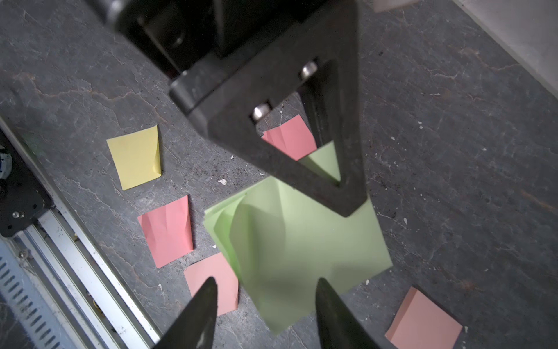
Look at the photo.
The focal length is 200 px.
The alignment correction needed for the thin green page at <285, 242> in the gripper frame is 8 millimetres right and 17 millimetres up.
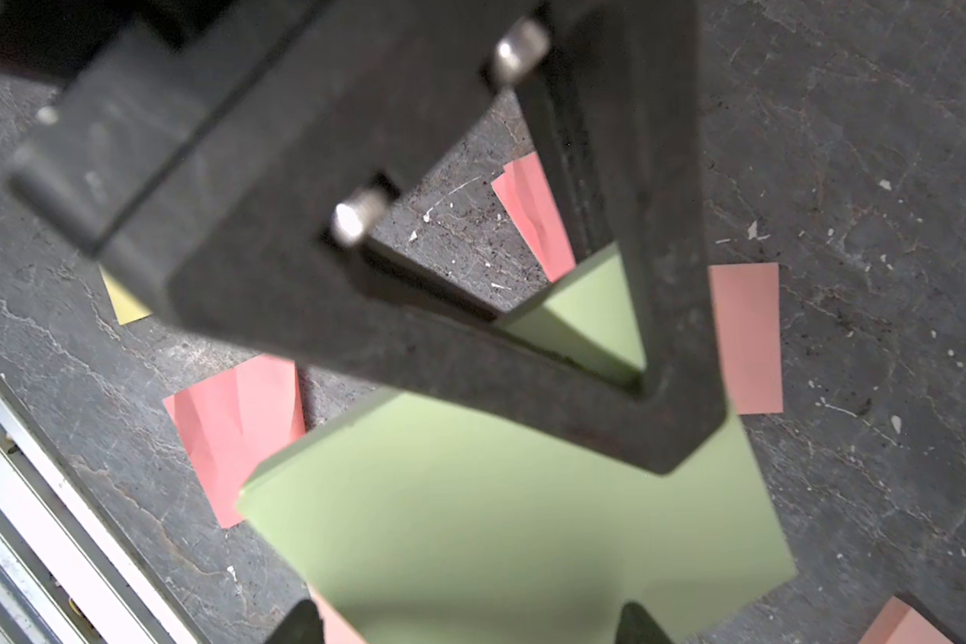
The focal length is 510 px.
The alignment correction needed for the thin green page at <479, 539> in the gripper frame is 0 millimetres right and 20 millimetres up.
